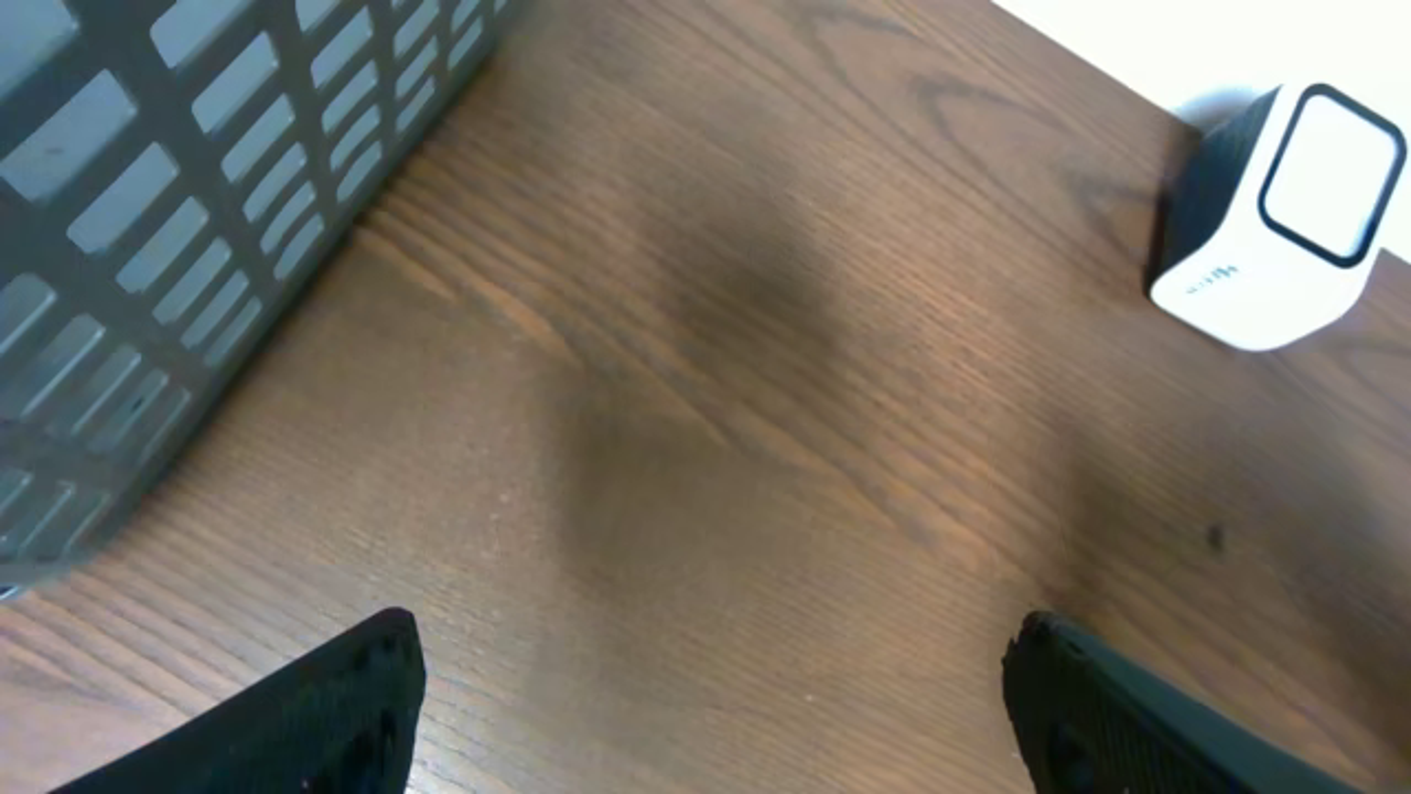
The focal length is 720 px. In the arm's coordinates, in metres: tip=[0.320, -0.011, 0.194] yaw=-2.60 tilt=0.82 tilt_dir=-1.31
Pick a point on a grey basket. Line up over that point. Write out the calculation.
Grey basket: at (212, 120)
Going straight down, the gripper lands at: (556, 641)
Error right in the picture ≈ -0.100 m
Error up in the picture ≈ 0.114 m
Picture right, in the arm's axes = (cos(yaw), sin(yaw)) = (cos(-2.60), sin(-2.60)) = (-0.857, -0.516)
Picture up, in the arm's axes = (-sin(yaw), cos(yaw)) = (0.516, -0.857)
Move = error right × picture right + error up × picture up = -0.100 × (-0.857, -0.516) + 0.114 × (0.516, -0.857) = (0.145, -0.046) m
Goal = tip + move = (0.320, -0.011) + (0.145, -0.046) = (0.465, -0.057) m
Distance to move = √(0.145² + (-0.046)²) = 0.152 m
Lined up before the move (within 0.02 m)? 0.152 ≥ 0.02, so no
